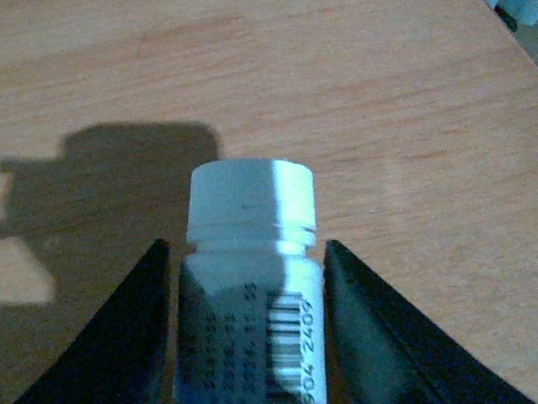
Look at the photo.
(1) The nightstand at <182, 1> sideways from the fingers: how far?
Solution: 1.6 cm to the left.
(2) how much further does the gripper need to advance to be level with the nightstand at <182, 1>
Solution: 10.1 cm.
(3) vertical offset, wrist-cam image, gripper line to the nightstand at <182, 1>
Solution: 3.0 cm up.
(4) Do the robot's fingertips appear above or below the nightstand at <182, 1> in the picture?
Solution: Below.
